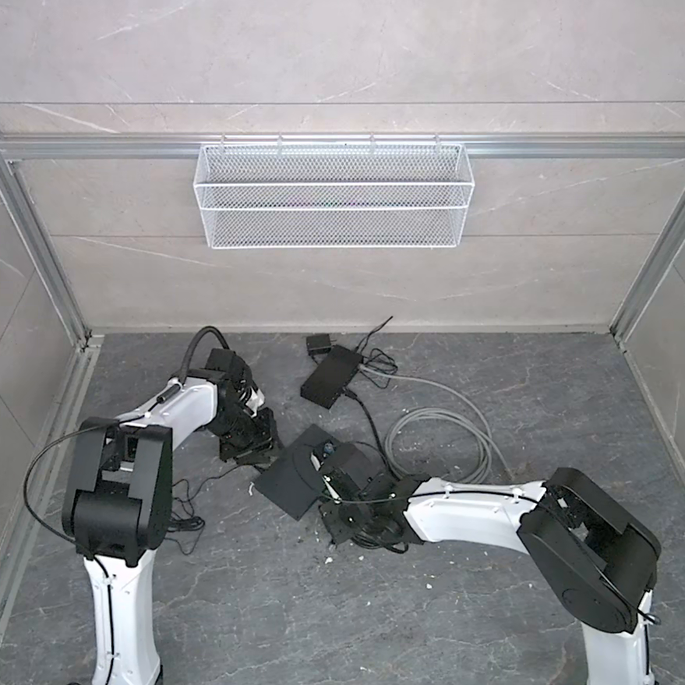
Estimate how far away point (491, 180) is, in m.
1.005
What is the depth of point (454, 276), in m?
1.167
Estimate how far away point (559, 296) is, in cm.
120.9
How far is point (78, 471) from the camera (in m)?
0.573
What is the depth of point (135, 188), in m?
1.014
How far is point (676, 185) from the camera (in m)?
1.015
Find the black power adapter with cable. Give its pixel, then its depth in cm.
(318, 344), 120.0 cm
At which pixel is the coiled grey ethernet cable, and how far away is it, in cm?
(485, 436), 104.4 cm
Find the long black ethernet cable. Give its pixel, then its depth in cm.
(345, 390), 112.2 cm
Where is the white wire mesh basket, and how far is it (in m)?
(241, 206), 0.959 m
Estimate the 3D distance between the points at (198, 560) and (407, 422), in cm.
44.4
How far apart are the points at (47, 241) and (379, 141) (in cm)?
65.2
